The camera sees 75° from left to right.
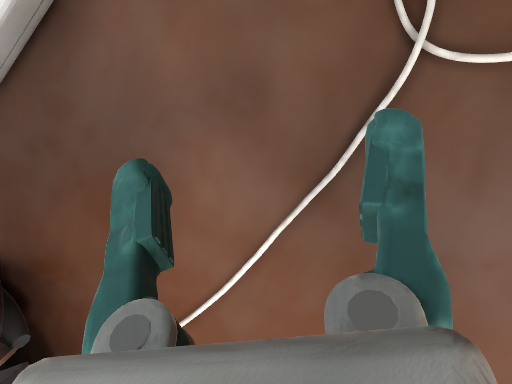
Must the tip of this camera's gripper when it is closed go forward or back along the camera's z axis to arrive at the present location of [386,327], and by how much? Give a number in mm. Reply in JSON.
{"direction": "back", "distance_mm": 63}

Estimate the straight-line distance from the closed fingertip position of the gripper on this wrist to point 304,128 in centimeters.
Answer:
7.9

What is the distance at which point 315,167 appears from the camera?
0.643ft

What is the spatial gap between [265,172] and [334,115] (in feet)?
0.168

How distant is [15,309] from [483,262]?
298 mm

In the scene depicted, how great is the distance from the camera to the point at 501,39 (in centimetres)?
16.8

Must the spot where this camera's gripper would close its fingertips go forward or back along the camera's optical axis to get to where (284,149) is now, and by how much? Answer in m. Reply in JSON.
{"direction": "forward", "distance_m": 0.074}

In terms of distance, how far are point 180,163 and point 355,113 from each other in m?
0.108

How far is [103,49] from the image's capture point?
0.664 ft

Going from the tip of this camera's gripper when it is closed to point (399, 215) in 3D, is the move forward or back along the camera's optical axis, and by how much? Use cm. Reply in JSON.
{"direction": "back", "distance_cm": 4.3}

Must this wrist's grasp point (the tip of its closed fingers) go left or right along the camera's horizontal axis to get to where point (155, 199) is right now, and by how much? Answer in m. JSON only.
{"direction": "left", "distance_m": 0.034}

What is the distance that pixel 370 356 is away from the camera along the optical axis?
4.3 cm

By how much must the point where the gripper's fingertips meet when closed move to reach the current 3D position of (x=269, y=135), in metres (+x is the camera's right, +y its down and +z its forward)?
(0.006, -0.021, 0.074)

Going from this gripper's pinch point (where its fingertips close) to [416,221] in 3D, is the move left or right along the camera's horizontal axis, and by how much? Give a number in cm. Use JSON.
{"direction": "right", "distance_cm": 3.5}

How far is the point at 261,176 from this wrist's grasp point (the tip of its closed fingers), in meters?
0.080

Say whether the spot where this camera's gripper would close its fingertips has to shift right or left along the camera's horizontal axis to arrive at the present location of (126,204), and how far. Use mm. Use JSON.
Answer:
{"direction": "left", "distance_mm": 43}

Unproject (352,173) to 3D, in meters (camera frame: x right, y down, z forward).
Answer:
(0.056, -0.011, 0.193)

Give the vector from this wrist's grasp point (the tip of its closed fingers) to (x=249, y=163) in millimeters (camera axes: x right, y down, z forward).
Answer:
(-5, -5, 79)

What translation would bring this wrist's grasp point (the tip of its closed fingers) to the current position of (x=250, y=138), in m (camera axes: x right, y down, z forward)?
(-0.005, -0.020, 0.076)

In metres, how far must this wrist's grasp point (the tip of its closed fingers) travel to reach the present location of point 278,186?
0.081
